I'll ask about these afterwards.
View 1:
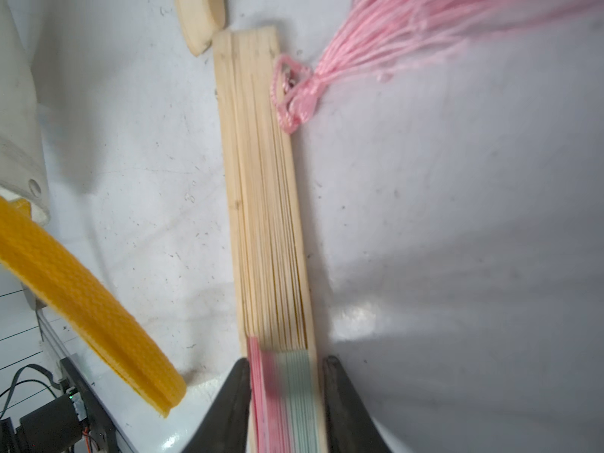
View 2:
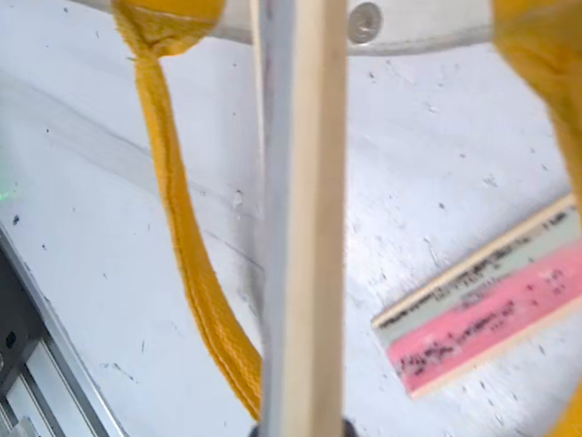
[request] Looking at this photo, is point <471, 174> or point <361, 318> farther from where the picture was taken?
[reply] Point <361, 318>
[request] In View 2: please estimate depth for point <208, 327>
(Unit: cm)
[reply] 27.5 centimeters
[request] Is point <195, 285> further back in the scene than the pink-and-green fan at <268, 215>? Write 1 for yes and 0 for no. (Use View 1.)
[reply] 1
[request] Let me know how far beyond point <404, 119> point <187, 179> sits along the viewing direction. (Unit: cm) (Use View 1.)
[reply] 5.9 centimeters
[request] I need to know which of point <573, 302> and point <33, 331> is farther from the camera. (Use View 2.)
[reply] Point <33, 331>
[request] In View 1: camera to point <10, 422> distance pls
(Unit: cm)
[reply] 30.7 centimeters
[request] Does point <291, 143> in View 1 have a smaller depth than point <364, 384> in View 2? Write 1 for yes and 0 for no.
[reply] 1
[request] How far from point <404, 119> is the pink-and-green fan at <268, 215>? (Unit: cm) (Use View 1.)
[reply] 5.0 centimeters
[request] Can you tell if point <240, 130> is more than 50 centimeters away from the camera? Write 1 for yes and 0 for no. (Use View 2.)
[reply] 0
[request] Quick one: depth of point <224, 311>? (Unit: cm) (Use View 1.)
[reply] 12.8 centimeters
